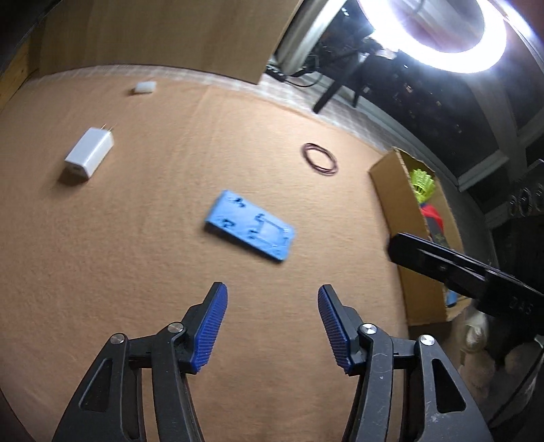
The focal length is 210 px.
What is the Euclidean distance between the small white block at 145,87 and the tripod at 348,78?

33.5 centimeters.

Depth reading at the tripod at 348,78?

28.7 centimeters.

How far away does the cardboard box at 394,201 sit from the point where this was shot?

25.7 centimeters.

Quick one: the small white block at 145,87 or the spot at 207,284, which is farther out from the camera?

The small white block at 145,87.

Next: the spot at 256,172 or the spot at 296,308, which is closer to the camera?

The spot at 296,308.

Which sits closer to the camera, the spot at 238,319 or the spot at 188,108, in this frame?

The spot at 238,319.

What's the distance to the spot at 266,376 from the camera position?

14.1 centimeters.

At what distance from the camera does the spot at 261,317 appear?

16.0 centimeters.

